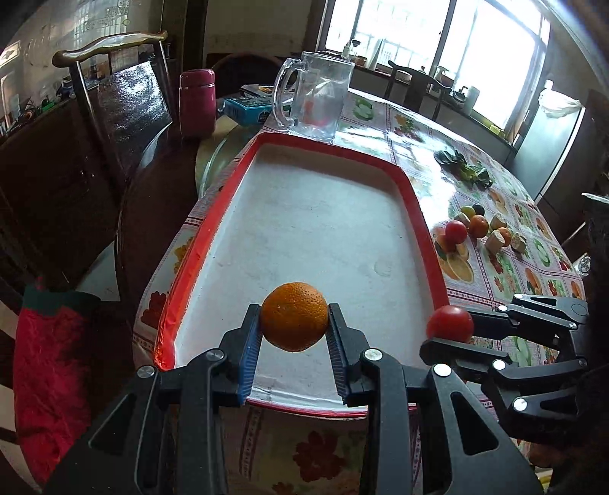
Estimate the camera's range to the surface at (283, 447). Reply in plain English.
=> Somewhere near 113 millimeters.
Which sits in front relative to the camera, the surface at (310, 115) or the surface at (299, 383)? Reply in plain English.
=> That's the surface at (299, 383).
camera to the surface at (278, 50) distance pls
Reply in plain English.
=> Close to 1205 millimeters.
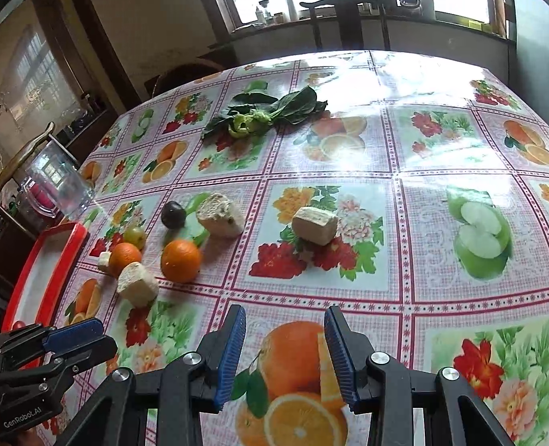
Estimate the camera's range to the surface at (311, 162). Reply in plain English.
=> Somewhere near 237 millimeters.
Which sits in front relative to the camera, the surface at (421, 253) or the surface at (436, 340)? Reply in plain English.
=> That's the surface at (436, 340).
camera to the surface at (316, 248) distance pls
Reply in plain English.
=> Close to 175 millimeters.
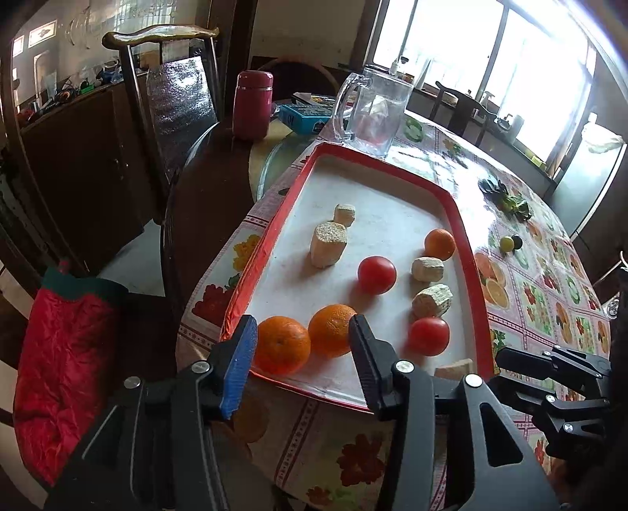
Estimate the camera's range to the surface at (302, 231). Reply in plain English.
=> Somewhere near 228 millimeters.
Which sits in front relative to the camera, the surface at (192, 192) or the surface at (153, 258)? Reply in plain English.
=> That's the surface at (192, 192).
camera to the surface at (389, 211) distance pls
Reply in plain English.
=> Close to 278 millimeters.
